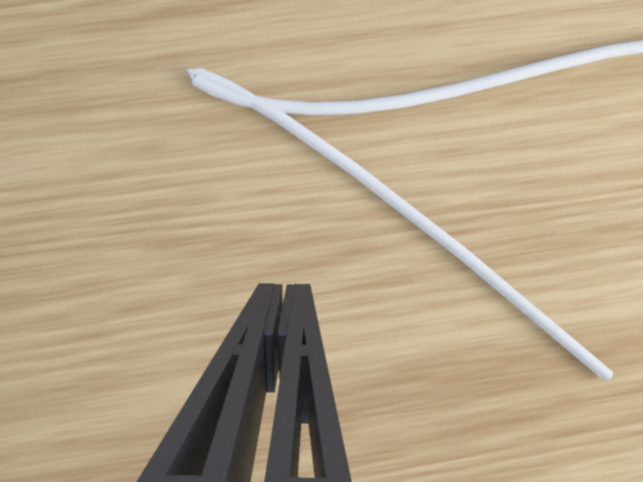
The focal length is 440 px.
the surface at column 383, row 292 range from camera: 187 millimetres
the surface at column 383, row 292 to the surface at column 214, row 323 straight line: 73 millimetres
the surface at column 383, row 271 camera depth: 187 millimetres
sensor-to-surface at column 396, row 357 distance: 187 millimetres
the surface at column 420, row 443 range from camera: 186 millimetres
